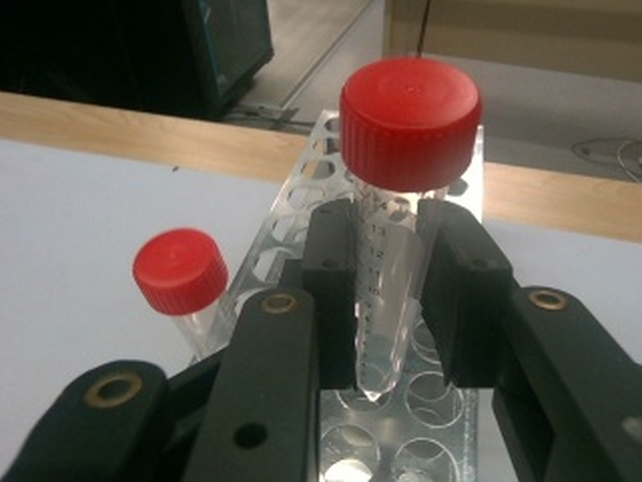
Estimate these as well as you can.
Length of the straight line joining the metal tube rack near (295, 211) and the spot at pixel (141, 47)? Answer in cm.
143.5 centimeters.
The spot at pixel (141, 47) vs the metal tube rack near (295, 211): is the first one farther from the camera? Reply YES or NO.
YES.
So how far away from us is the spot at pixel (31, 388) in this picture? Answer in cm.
23.6 centimeters.
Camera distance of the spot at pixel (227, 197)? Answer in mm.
338 millimeters.
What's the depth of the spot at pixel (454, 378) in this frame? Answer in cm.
8.3 centimeters.
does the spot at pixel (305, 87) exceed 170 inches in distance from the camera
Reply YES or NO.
NO.
